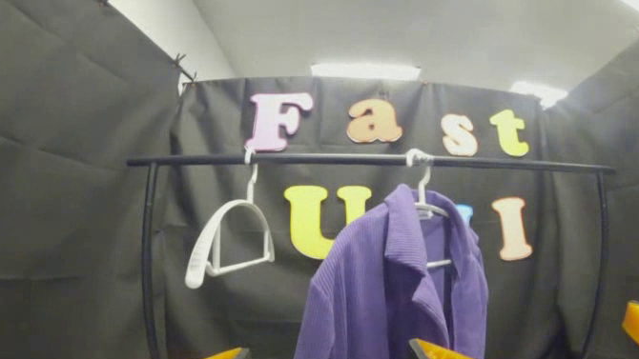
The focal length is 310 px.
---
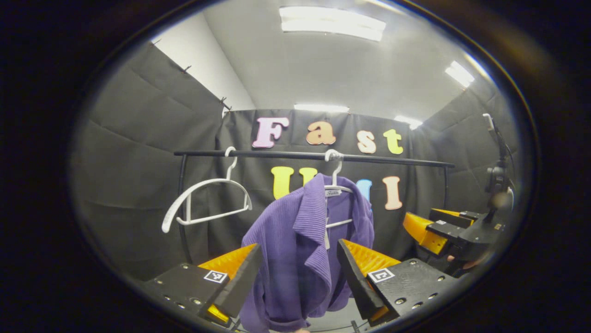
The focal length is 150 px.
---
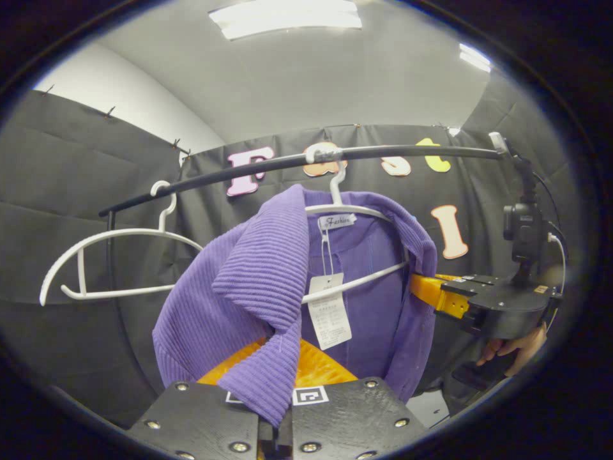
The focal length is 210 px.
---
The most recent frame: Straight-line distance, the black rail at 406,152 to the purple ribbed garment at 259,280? 0.28 metres.
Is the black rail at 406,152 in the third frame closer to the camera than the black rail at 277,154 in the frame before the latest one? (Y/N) Y.
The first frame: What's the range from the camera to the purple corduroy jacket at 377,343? 0.30 metres.
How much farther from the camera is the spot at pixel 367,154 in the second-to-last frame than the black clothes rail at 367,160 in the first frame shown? 0.64 metres.
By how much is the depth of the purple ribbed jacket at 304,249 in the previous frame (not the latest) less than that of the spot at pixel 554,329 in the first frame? 0.56 metres.
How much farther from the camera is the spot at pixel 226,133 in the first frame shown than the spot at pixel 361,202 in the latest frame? 0.99 metres.
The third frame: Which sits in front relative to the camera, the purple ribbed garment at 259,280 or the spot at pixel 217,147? The purple ribbed garment at 259,280.
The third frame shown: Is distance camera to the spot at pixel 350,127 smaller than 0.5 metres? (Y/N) N.
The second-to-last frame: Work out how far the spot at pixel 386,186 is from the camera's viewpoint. 1.03 metres.
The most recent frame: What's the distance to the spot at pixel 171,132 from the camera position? 1.43 metres.
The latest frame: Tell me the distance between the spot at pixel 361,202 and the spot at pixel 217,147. 1.23 metres.
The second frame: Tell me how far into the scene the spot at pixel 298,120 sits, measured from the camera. 1.20 metres.
